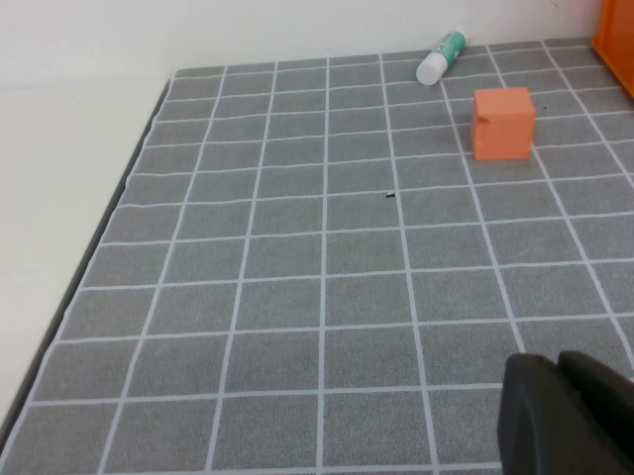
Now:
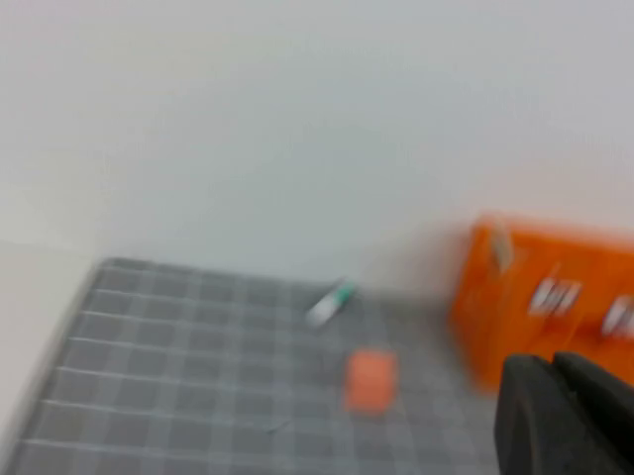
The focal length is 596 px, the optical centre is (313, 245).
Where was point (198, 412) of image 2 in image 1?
[295, 192]
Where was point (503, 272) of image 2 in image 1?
out of view
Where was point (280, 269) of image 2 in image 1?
[369, 39]
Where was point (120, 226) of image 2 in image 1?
[175, 25]
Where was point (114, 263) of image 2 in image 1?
[183, 74]
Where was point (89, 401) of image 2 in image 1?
[172, 199]
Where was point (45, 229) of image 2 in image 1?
[99, 49]
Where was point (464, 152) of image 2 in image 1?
out of view
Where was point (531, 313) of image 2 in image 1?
out of view
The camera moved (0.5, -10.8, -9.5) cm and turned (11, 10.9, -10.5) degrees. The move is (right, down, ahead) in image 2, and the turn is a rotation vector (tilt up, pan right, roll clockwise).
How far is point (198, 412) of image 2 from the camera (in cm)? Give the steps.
Same point in image 1: (295, 192)
Lens distortion: small
With the camera's turn undone = (295, 192) rotated by (-11, -10.9, 10.5) degrees = (179, 294)
Shift in y = 294 − 412 = -118 px
Pixels from centre = 294 − 245 = 49 px
Depth = (focal length × move down − pixels from centre × move ahead) / shift = (596 × (-10.8) − 49 × (-9.5)) / (-118) = (-6436.8 − (-465.5)) / (-118) = -5971.3 / (-118) = 50.6 cm
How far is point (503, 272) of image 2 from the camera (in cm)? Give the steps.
Same point in image 1: out of view, so can't triangulate
Depth by eye ≈ 56.8 cm
